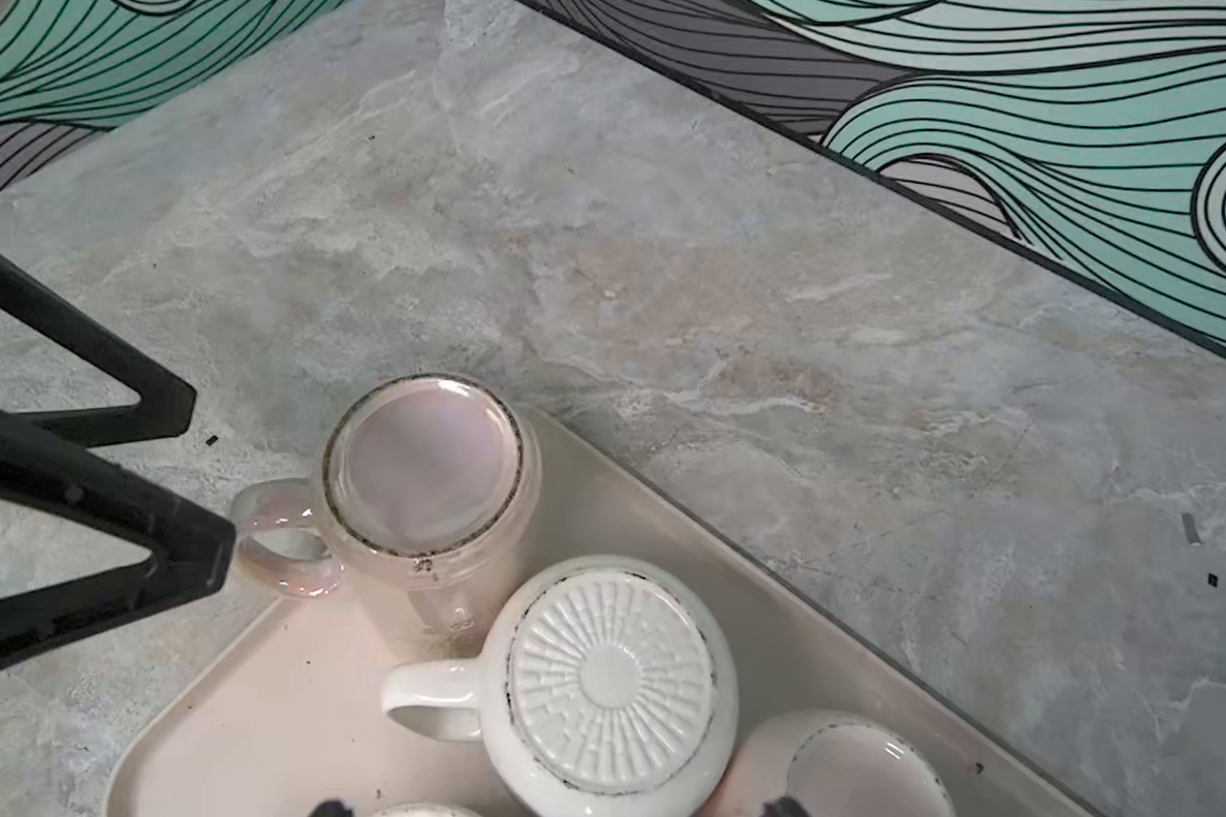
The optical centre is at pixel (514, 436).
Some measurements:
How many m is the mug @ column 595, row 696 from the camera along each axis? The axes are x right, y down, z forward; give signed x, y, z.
(0.016, 0.083, 0.240)
